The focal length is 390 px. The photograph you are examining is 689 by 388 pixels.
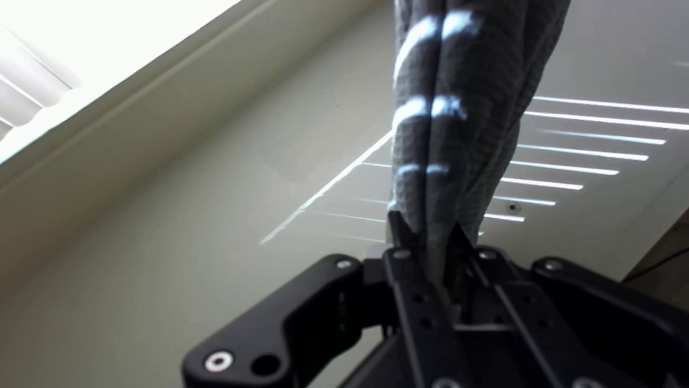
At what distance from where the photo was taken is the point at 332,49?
38.3cm

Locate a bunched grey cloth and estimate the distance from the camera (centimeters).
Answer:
[468,97], 12.8 centimeters

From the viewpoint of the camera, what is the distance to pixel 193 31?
28.5 cm

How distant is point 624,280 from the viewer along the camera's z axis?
0.304 metres

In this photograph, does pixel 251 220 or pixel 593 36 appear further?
pixel 593 36

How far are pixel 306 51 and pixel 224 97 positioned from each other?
90 millimetres

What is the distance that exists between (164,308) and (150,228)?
7.0 cm

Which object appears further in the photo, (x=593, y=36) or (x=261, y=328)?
(x=593, y=36)

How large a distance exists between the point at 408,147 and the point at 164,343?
10.58 inches

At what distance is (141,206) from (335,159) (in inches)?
6.89

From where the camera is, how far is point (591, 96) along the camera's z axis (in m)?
0.348

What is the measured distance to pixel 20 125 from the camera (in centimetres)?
26.1

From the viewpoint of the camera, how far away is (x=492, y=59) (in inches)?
4.82

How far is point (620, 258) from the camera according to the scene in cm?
30.1

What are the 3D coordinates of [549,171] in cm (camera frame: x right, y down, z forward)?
(16.8, -2.0, 32.8)

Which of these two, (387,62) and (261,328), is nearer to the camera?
(261,328)

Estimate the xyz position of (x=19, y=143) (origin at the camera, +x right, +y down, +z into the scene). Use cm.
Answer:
(-21.6, -3.5, 26.1)

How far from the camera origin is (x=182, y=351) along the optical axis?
0.998 ft
